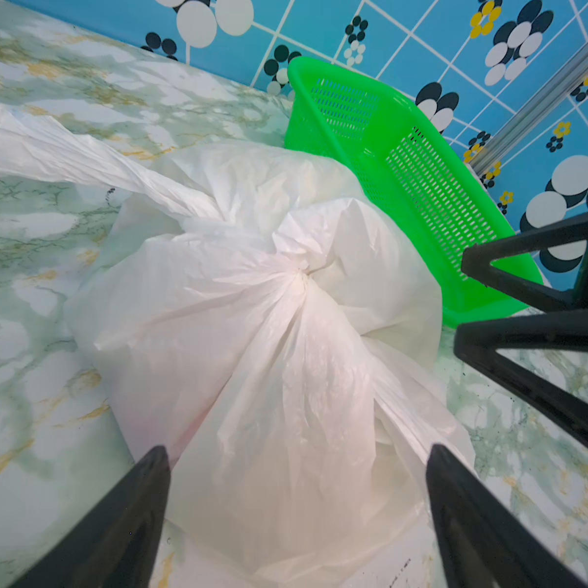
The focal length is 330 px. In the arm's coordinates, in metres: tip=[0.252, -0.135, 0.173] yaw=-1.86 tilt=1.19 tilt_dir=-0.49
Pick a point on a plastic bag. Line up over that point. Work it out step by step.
Plastic bag: pixel (252, 311)
Spot straight below the gripper: (212, 499)
Gap right in the picture ≈ -0.005 m (measured in the arm's xy plane; from this camera angle, the point appears right of the landing spot)
Gap up in the picture ≈ 0.065 m
Picture right, in the arm's axes = (cos(yaw), sin(yaw)) = (cos(-1.86), sin(-1.86)) = (-0.285, -0.958)
Picture up, in the arm's axes = (-sin(yaw), cos(yaw)) = (0.958, -0.285)
Move = gap right × picture right + gap up × picture up = -0.005 × (-0.285, -0.958) + 0.065 × (0.958, -0.285) = (0.064, -0.014) m
Goal = tip + move = (0.252, -0.135) + (0.064, -0.014) = (0.316, -0.149) m
Length of the move = √(0.064² + (-0.014)²) = 0.066 m
Lined up already (within 0.02 m)? 0.066 ≥ 0.02, so no
